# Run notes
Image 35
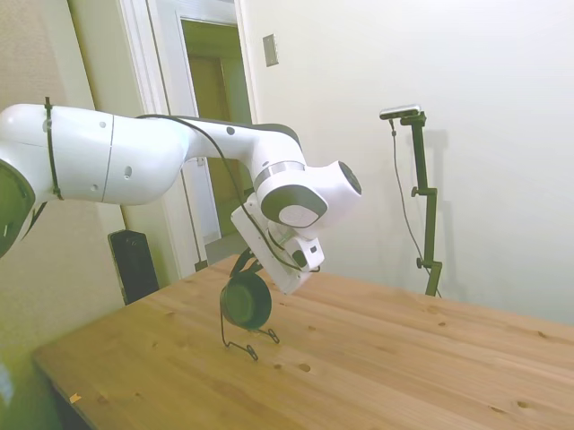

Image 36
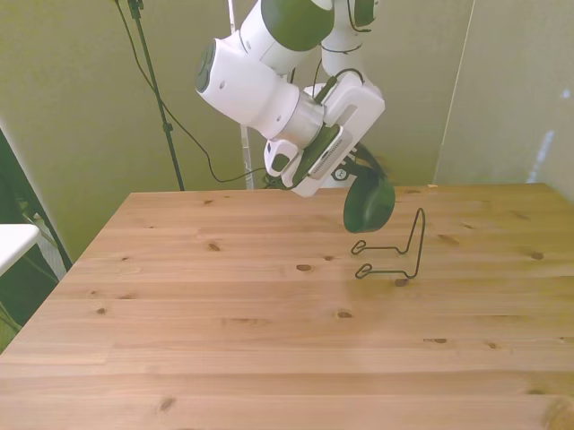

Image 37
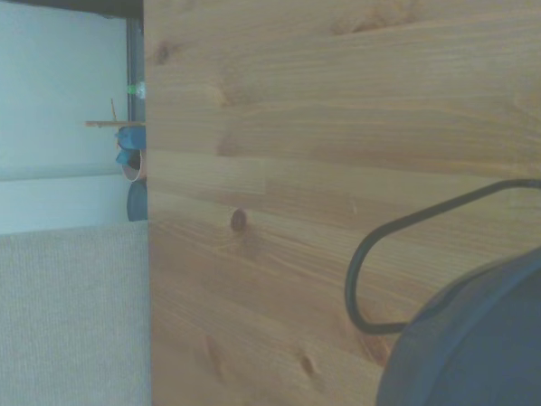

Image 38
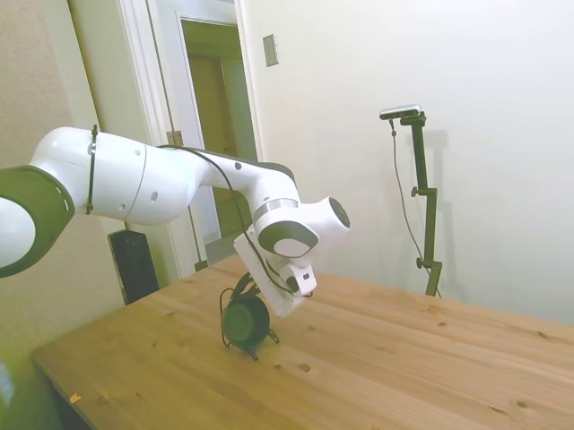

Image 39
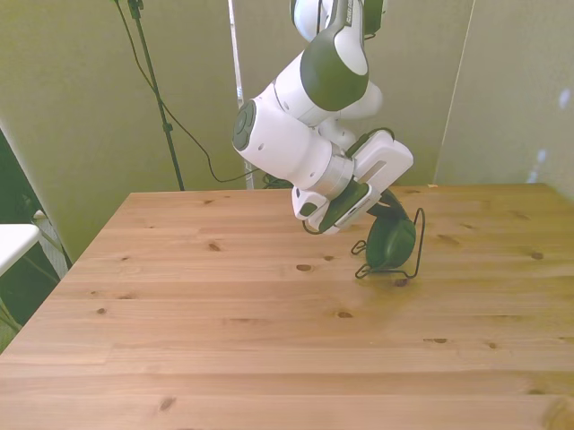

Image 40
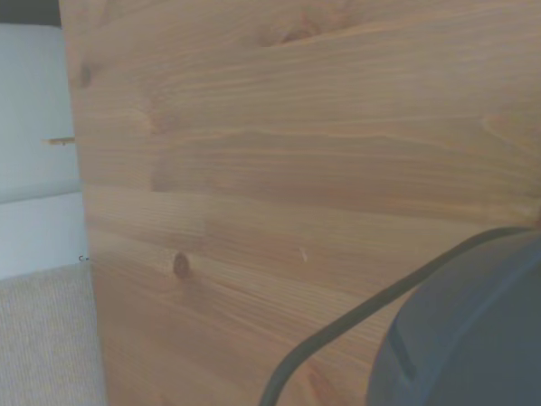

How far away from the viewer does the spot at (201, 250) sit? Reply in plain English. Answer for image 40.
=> The spot at (201, 250) is at a depth of 41.4 cm.
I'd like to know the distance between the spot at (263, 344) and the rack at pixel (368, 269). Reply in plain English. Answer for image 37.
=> The vector from the spot at (263, 344) to the rack at pixel (368, 269) has a length of 15.2 cm.
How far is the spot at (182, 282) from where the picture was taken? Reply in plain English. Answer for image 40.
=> The distance between the lens and the spot at (182, 282) is 44.4 cm.
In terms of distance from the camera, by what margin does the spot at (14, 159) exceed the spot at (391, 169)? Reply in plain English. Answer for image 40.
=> Subtracting the depth of the spot at (391, 169) from that of the spot at (14, 159) gives 159.1 cm.
